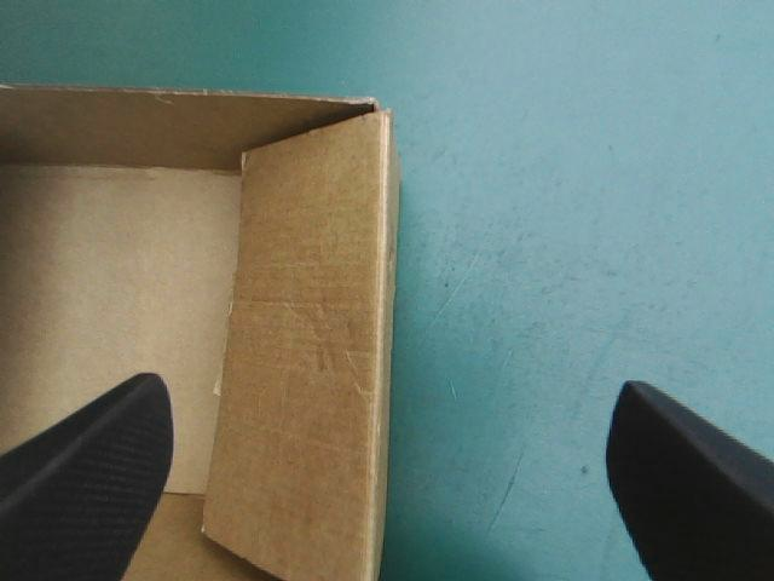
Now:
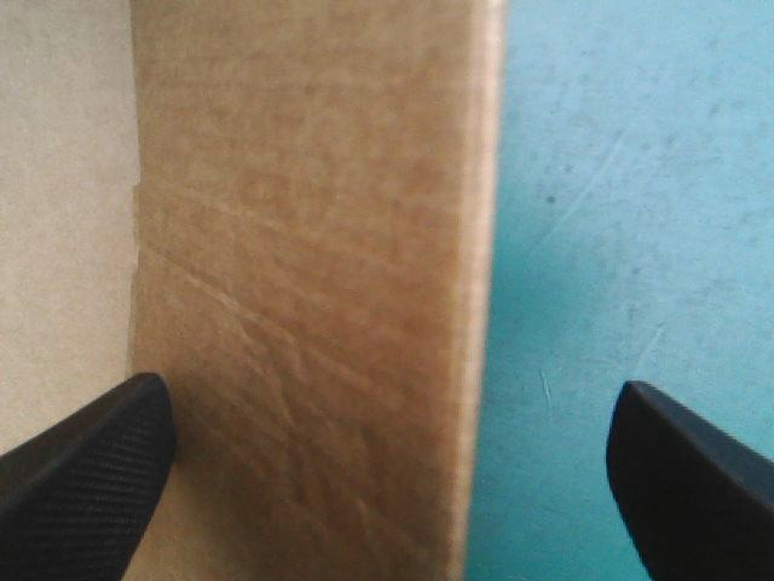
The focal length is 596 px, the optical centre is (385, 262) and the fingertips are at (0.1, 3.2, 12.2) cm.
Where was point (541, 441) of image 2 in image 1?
[453, 425]
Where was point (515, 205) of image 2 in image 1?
[428, 288]
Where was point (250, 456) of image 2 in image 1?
[298, 365]
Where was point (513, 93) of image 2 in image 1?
[422, 233]
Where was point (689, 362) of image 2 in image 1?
[528, 370]
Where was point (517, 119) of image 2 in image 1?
[426, 245]
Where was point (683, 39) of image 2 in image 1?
[501, 207]
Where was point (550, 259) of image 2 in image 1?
[449, 317]
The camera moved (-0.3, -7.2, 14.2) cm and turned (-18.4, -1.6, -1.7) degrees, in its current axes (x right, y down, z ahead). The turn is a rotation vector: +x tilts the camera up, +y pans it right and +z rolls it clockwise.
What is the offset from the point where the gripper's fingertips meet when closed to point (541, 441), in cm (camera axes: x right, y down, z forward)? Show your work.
Same point in image 1: (453, 425)
Lens distortion: small
Corrected for the turn = (453, 425) rotated by (18.4, 1.6, 1.7) degrees = (465, 232)
Shift in y = 232 − 441 = -209 px
Pixels from centre = 232 − 262 = -30 px
Depth = (focal length × move down − pixels from centre × move ahead) ÷ shift = (596 × (-7.2) − (-30) × 14.2) ÷ (-209) = (-4291.2 − (-426)) ÷ (-209) = -3865.2 ÷ (-209) = 18.5 cm
Right of the camera = (x − centre x) × depth ÷ focal length = (541 − 385) × 18.5 ÷ 596 = 4.8 cm
Down from the camera = (y − centre y) × depth ÷ focal length = (441 − 262) × 18.5 ÷ 596 = 5.6 cm
From the fingertips = (right, down, depth) − fingertips = (4.8, 5.6, 18.5) − (0.1, 3.2, 12.2) = (4.7, 2.4, 6.3) cm
If I closed now, would that point be between the fingertips? no
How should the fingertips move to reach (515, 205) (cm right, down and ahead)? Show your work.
Same point in image 1: (428, 288)
Lens distortion: small
Corrected for the turn = (428, 288) rotated by (18.4, 1.6, 1.7) degrees = (449, 94)
Shift in y = 94 − 205 = -111 px
Pixels from centre = 94 − 262 = -168 px
Depth = (focal length × move down − pixels from centre × move ahead) ÷ shift = (596 × (-7.2) − (-168) × 14.2) ÷ (-111) = (-4291.2 − (-2385.6)) ÷ (-111) = -1905.6 ÷ (-111) = 17.2 cm
Right of the camera = (x − centre x) × depth ÷ focal length = (515 − 385) × 17.2 ÷ 596 = 3.8 cm
Down from the camera = (y − centre y) × depth ÷ focal length = (205 − 262) × 17.2 ÷ 596 = -1.6 cm
From the fingertips = (right, down, depth) − fingertips = (3.8, -1.6, 17.2) − (0.1, 3.2, 12.2) = (3.7, -4.8, 5.0) cm
If I closed now, would that point be between the fingertips? no
